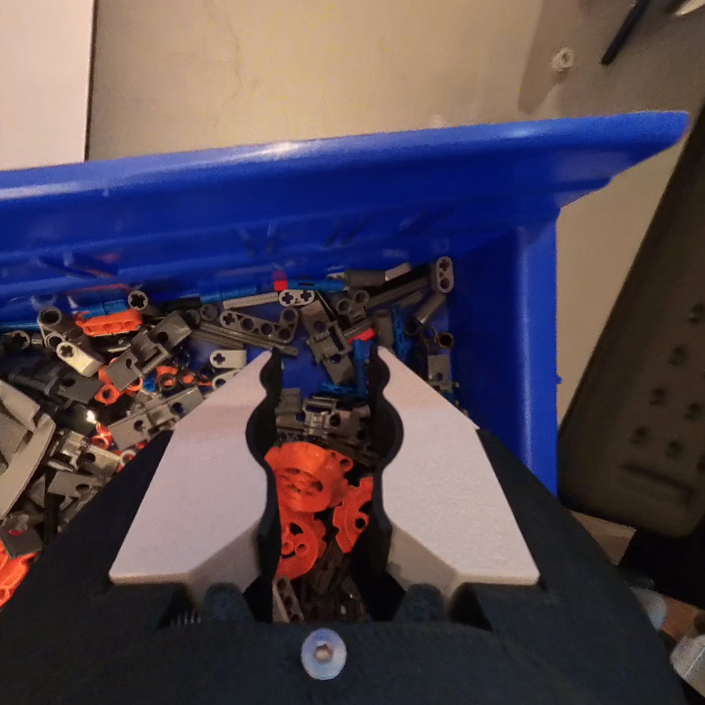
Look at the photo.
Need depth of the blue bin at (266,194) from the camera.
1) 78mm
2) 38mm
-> 1
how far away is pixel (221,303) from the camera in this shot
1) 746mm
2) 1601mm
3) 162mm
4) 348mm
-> 3
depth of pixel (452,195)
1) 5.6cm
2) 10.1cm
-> 2
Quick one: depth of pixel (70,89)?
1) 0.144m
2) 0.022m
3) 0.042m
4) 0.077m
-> 1
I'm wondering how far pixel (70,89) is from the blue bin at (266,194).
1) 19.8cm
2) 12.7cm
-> 2
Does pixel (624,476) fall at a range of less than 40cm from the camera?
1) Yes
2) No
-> 1
